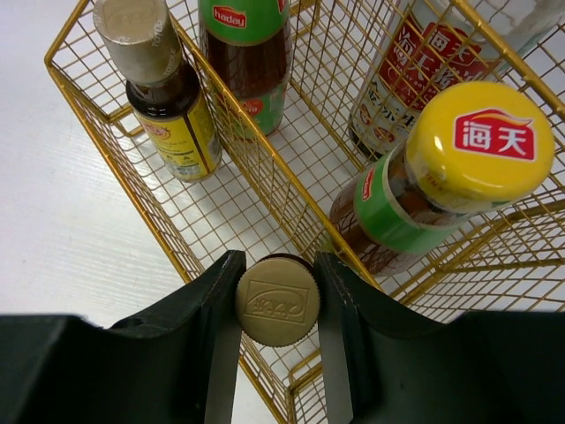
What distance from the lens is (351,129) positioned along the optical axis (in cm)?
26.0

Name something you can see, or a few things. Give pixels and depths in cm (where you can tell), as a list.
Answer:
- held bottle [278, 305]: 10.4 cm
- tall clear bottle [424, 71]
- yellow-capped bottle [441, 169]: 8.2 cm
- divider [266, 177]

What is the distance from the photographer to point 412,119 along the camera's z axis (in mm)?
193

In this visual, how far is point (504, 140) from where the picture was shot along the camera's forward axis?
81mm

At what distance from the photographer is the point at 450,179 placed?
0.082m

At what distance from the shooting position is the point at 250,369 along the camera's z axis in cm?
17.3

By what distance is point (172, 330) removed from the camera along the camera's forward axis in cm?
6.1

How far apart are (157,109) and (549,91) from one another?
160mm

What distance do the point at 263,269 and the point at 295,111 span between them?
243mm

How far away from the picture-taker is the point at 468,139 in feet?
0.266

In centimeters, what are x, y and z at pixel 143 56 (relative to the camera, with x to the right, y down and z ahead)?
(-5.3, -6.0, 13.4)

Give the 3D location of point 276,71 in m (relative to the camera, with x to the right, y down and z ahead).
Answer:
(-0.001, -0.076, 0.189)

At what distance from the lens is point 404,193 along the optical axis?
10.3 cm

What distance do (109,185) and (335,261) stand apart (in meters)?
0.254

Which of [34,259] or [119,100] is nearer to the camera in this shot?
[34,259]

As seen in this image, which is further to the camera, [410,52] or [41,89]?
[41,89]

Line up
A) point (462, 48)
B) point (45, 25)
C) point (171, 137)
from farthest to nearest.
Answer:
point (45, 25) → point (171, 137) → point (462, 48)
